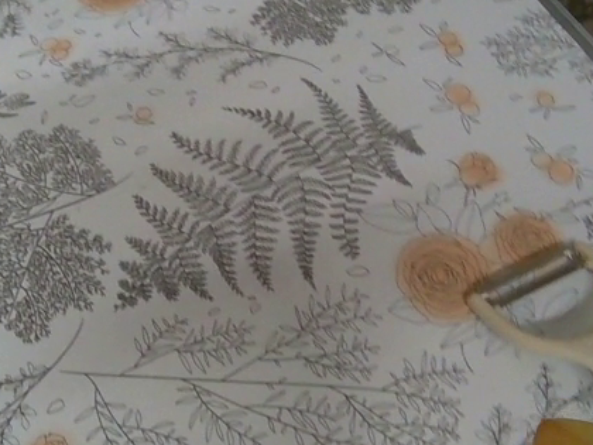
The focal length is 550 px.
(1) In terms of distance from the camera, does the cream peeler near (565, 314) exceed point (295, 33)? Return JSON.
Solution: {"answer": false}
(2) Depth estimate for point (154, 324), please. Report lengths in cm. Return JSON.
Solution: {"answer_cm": 22.2}
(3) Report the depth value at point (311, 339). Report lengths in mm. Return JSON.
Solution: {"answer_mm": 223}
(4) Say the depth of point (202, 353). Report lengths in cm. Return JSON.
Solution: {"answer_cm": 21.7}
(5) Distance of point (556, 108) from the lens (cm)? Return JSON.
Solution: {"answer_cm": 28.4}
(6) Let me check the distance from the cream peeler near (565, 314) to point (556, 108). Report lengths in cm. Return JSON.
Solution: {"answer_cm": 10.8}
